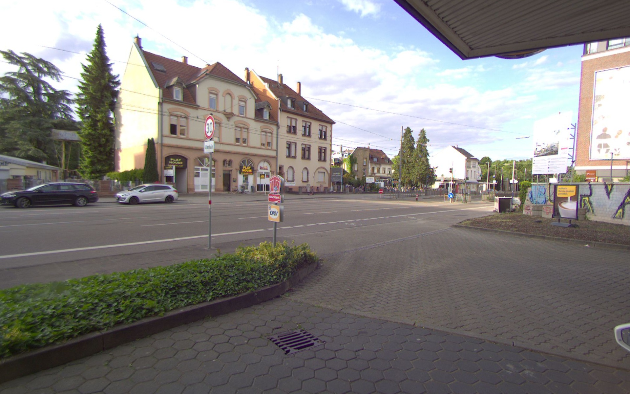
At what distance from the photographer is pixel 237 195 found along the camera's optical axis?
3370 centimetres

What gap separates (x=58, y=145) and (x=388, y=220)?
2684 inches

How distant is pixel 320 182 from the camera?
48.9 m

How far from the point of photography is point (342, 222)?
14.8 metres

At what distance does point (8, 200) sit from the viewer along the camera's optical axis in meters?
18.7

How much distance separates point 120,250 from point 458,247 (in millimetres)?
8724

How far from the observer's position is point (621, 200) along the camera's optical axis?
14.1 m

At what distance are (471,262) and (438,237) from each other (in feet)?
12.3

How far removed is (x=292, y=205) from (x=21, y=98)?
236 ft

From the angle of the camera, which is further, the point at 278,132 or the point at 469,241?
the point at 278,132

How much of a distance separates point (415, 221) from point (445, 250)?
7729mm

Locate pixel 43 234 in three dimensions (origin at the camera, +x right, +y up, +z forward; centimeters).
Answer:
(-803, -99, 948)

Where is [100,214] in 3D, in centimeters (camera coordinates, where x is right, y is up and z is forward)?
(-966, -67, 1440)

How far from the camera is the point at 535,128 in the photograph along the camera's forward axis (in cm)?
1876

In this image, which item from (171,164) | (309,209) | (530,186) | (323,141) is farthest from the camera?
(323,141)

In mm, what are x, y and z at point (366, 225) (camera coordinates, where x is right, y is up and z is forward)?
(2142, -1083, 14035)

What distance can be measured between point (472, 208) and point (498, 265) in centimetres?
2045

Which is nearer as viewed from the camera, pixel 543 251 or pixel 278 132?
pixel 543 251

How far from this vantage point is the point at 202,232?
36.2ft

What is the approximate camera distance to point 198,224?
12835 mm

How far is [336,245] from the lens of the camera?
369 inches

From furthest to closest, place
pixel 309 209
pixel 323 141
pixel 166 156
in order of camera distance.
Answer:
pixel 323 141
pixel 166 156
pixel 309 209

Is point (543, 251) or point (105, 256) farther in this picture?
point (543, 251)
